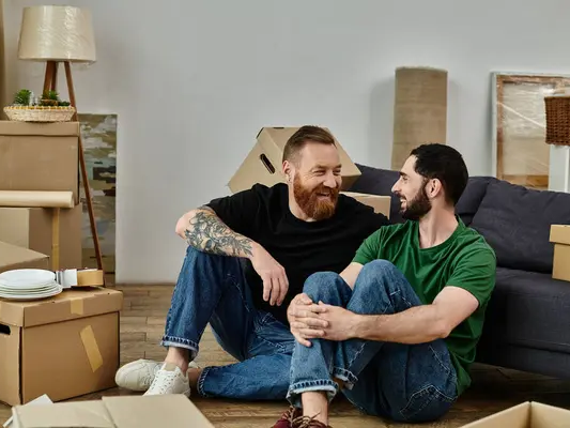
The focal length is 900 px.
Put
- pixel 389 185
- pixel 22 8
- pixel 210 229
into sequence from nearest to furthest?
1. pixel 210 229
2. pixel 389 185
3. pixel 22 8

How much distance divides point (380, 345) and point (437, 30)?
3.38m

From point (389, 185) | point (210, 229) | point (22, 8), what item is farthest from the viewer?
point (22, 8)

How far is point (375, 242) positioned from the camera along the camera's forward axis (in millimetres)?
2872

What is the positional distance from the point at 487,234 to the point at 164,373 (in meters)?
1.41

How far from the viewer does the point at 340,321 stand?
249cm

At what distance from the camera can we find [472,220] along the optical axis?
3.63 meters

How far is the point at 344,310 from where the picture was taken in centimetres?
250

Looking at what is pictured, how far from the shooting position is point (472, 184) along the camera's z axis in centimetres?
369

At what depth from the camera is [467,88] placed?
5.58 metres

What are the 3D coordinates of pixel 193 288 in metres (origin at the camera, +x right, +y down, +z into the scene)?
(-0.29, 0.24, 2.89)

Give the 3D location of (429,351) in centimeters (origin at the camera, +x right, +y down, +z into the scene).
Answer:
(41, 39, 258)

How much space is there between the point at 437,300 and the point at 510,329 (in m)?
0.57

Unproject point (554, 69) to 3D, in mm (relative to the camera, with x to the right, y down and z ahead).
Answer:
(1701, -915, 5673)

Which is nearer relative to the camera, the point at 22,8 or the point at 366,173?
the point at 366,173

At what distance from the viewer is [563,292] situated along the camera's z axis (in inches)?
115

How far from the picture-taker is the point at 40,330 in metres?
2.95

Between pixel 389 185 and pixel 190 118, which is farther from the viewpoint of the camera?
pixel 190 118

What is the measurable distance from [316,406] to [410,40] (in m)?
3.50

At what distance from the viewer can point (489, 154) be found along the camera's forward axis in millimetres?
5630

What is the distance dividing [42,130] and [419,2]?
8.61 ft

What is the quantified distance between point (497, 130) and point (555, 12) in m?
0.84

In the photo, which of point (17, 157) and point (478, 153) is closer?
point (17, 157)
